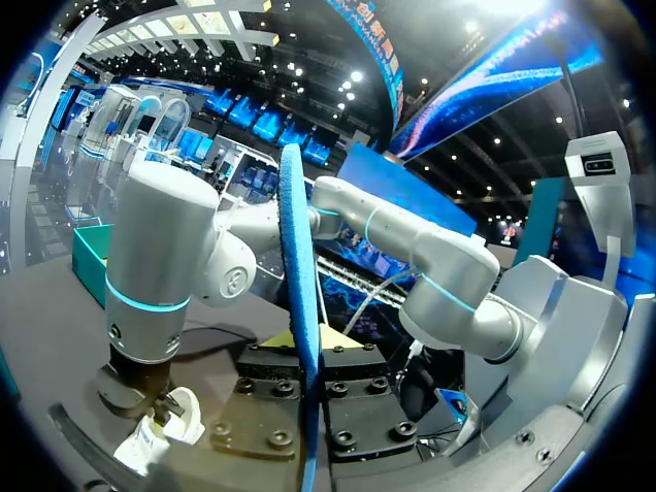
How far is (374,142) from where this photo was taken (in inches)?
238.40

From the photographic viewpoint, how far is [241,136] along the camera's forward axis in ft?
19.27

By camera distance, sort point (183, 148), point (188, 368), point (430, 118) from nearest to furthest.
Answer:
point (188, 368)
point (430, 118)
point (183, 148)

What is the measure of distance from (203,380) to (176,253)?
1.486 ft

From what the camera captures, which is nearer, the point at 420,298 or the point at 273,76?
the point at 420,298

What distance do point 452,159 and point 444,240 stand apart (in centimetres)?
671.2

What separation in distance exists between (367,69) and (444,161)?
12.015 feet

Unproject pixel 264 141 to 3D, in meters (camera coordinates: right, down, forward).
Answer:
(-1.963, -3.259, 6.076)

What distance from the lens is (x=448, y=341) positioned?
290 mm

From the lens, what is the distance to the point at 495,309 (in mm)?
296

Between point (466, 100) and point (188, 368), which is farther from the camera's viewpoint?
point (466, 100)

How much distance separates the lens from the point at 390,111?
14.655 ft

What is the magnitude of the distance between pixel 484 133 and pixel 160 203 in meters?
6.02

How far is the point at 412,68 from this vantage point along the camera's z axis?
3.18 m

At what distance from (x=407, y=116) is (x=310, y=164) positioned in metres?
3.25

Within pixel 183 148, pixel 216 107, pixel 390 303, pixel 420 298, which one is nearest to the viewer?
pixel 420 298

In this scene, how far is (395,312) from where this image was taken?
8.194 ft

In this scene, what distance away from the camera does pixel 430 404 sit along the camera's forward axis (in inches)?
36.24

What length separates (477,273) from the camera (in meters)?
0.27

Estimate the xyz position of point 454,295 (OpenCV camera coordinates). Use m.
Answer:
(0.188, 0.073, 0.280)

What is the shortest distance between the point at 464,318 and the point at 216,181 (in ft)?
22.10

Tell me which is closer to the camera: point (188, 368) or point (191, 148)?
point (188, 368)

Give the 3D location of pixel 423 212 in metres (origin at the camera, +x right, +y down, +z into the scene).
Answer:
(1.060, -0.365, 2.246)
